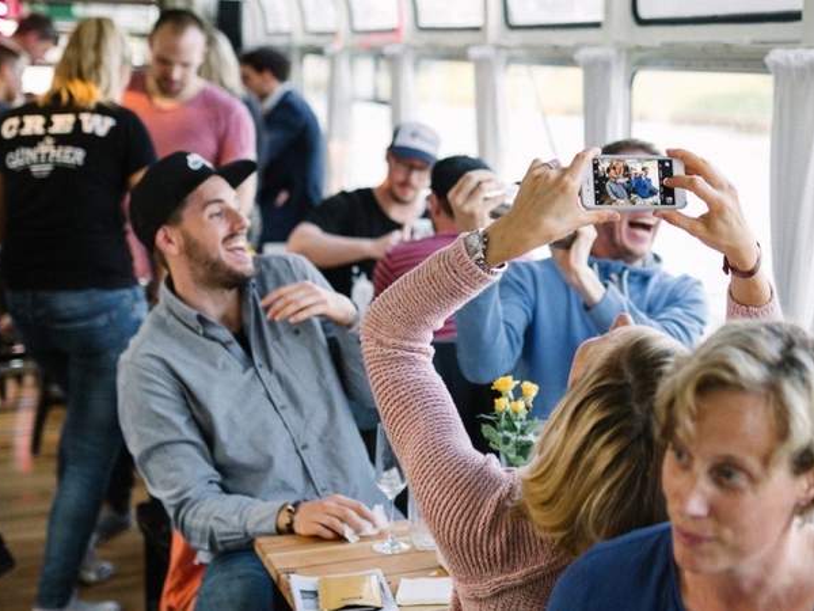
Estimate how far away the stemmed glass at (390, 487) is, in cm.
263.3
